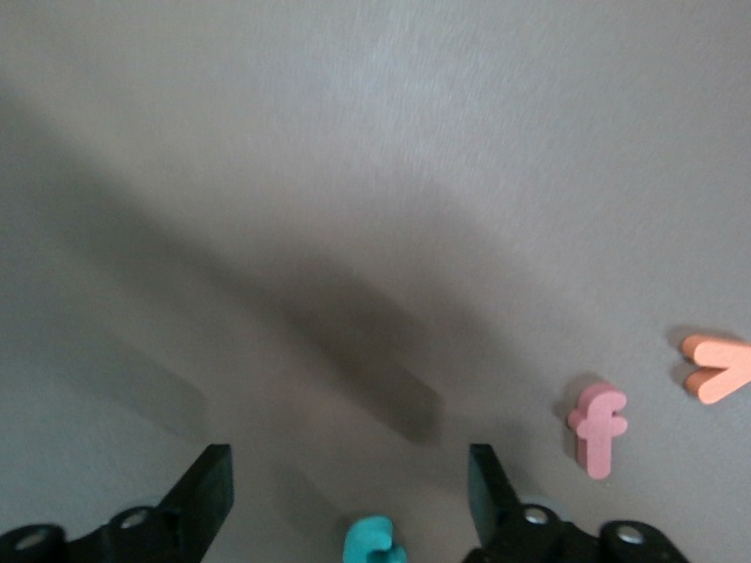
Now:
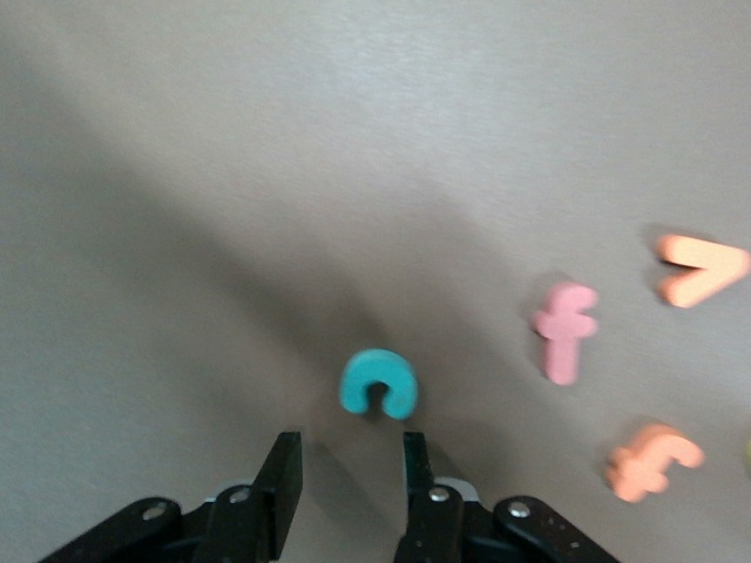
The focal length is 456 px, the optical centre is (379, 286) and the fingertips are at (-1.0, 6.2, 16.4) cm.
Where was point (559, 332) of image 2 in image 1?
[594, 433]
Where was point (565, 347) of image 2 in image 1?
[601, 446]
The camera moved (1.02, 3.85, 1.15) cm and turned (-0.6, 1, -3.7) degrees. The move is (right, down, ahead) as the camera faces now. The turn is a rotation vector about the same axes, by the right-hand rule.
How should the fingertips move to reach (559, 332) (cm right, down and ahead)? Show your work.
Match in image 1: (594, 433)
Lens distortion: small
Without the rotation = (594, 433) rotated by (0.6, -1, 3.7) degrees = (574, 440)
Parallax in y = 440 - 332 = 108 px
Pixels from centre = 440 - 286 = 154 px
Depth = (focal length * move down - pixels from centre * move ahead) / parallax = (456 * 3.85 - 154 * 1.15) / 108 = (1755.6 - 177.1) / 108 = 1578.5 / 108 = 14.6 cm
Right of the camera = (x - centre x) * depth / focal length = (559 - 379) * 14.6 / 456 = 5.8 cm
Down from the camera = (y - centre y) * depth / focal length = (332 - 286) * 14.6 / 456 = 1.5 cm
From the fingertips = (right, down, depth) - fingertips = (5.8, 1.5, 14.6) - (-1.0, 6.2, 16.4) = (6.8, -4.7, -1.8) cm
Between the fingers? no
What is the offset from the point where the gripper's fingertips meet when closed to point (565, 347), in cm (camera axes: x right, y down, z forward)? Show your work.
Match in image 1: (601, 446)
Lens distortion: small
Without the rotation = (601, 446) rotated by (0.6, -1, 3.7) degrees = (580, 453)
Parallax in y = 453 - 347 = 106 px
Pixels from centre = 453 - 286 = 167 px
Depth = (focal length * move down - pixels from centre * move ahead) / parallax = (456 * 3.85 - 167 * 1.15) / 106 = (1755.6 - 192.05) / 106 = 1563.55 / 106 = 14.8 cm
Right of the camera = (x - centre x) * depth / focal length = (565 - 379) * 14.8 / 456 = 6.0 cm
Down from the camera = (y - centre y) * depth / focal length = (347 - 286) * 14.8 / 456 = 2.0 cm
From the fingertips = (right, down, depth) - fingertips = (6.0, 2.0, 14.8) - (-1.0, 6.2, 16.4) = (7.0, -4.2, -1.6) cm
Between the fingers? no
